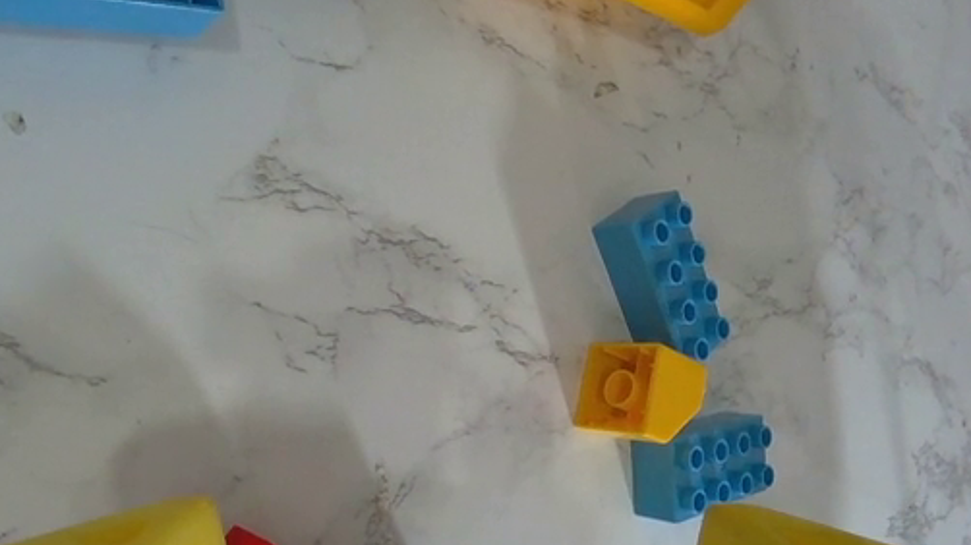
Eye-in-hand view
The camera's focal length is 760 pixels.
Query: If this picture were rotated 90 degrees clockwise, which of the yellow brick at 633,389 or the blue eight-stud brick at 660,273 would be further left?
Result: the yellow brick
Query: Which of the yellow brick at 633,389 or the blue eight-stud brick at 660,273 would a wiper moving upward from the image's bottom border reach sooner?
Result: the yellow brick
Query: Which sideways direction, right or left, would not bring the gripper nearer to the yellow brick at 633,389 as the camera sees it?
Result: left
